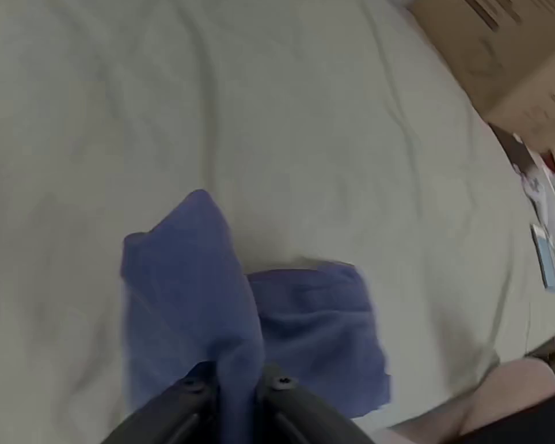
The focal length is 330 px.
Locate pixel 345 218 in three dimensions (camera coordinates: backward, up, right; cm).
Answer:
(-43.1, 0.5, 9.0)

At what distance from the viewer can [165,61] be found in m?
0.419

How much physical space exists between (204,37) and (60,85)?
0.252m

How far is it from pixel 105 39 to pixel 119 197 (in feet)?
0.911

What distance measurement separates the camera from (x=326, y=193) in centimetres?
43.5

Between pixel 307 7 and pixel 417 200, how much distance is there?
525mm

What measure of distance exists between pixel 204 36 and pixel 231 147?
0.782 feet

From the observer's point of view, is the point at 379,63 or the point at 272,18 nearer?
the point at 272,18

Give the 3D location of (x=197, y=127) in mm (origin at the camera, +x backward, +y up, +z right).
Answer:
(-390, 119, -98)

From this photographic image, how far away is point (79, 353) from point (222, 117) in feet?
1.073

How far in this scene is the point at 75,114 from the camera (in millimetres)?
324

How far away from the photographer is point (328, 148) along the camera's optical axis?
477 millimetres

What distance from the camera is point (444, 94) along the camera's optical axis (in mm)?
772

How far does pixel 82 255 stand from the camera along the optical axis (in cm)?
26.9

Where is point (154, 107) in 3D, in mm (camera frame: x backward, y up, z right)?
(-376, 146, -151)

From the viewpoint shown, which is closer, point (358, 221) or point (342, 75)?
point (358, 221)

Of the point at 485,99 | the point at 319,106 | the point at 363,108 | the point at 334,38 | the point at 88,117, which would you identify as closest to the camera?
the point at 88,117

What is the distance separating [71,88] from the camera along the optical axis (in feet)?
1.101

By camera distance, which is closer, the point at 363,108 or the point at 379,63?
the point at 363,108

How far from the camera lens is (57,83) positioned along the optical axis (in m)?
0.329

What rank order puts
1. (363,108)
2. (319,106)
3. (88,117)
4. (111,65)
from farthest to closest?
1. (363,108)
2. (319,106)
3. (111,65)
4. (88,117)

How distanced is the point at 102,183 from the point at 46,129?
0.103 m

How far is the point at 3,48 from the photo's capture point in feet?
1.026
